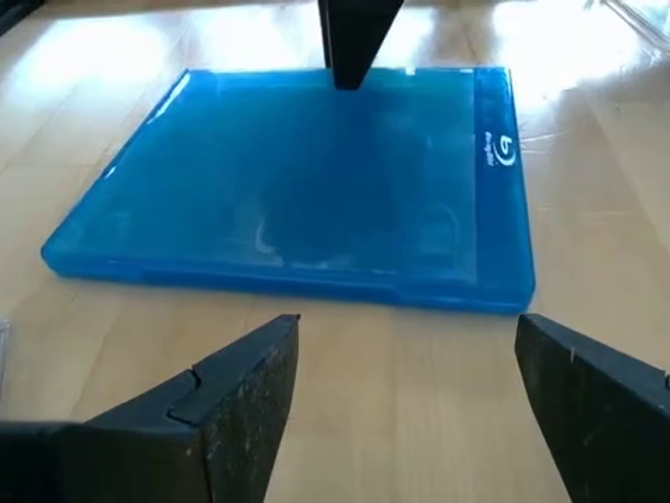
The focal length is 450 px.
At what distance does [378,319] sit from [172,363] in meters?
0.066

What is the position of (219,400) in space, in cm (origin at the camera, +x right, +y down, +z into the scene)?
(-1.7, 2.2, 6.6)

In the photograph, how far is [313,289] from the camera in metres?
0.151

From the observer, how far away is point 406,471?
0.369 ft

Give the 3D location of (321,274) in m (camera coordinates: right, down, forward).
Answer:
(-0.004, 0.008, 0.150)

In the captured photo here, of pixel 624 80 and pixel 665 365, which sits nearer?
pixel 665 365

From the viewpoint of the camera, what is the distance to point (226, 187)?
0.184 m

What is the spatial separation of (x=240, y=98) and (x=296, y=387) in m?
0.155

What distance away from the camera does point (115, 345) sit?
0.149 m

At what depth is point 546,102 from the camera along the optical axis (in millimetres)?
214

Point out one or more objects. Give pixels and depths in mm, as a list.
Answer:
- blue jewel case [307,182]: 181 mm

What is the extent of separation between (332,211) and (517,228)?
0.215 feet

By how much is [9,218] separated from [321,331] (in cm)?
15.3

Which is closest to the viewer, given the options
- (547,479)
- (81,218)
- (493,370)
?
(547,479)

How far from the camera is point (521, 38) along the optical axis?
10.18 inches

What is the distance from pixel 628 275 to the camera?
0.143 meters

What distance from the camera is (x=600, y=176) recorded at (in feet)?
0.576

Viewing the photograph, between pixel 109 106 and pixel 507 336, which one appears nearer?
pixel 507 336
